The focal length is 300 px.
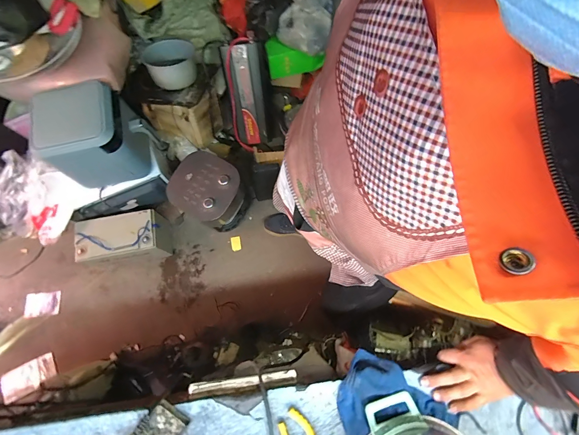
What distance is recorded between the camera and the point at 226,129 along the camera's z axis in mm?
1600

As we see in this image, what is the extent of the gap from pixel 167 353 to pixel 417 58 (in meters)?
1.46

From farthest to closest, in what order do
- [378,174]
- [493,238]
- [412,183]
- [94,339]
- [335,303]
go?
[94,339] → [335,303] → [378,174] → [412,183] → [493,238]

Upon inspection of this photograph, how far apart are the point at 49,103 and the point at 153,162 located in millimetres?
383

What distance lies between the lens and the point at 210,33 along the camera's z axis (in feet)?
4.53

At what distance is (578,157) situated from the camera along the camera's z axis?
11.3 cm

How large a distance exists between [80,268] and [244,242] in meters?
0.81

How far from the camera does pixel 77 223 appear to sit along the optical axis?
127.6cm

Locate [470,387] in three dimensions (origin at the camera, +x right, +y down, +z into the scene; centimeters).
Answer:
(33.3, 31.1, 54.3)

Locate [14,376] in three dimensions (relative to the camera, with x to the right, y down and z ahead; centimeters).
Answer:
(-122.0, 70.6, 131.2)

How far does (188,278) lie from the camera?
143.4 cm

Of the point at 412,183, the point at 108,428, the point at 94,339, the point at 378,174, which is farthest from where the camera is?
the point at 94,339

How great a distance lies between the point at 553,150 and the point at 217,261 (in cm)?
143.7

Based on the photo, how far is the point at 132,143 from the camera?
3.737 ft

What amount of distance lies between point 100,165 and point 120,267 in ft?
1.82

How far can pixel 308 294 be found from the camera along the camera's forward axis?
140.8 centimetres

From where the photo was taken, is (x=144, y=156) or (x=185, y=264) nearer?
(x=144, y=156)

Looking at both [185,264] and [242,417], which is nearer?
[242,417]

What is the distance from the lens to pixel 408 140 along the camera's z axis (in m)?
0.18

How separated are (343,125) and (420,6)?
0.326 feet

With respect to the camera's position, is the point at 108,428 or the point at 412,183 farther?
the point at 108,428

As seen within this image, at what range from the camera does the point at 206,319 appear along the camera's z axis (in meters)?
1.33

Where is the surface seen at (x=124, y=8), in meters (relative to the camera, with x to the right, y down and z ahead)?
(-0.691, -0.871, 1.235)
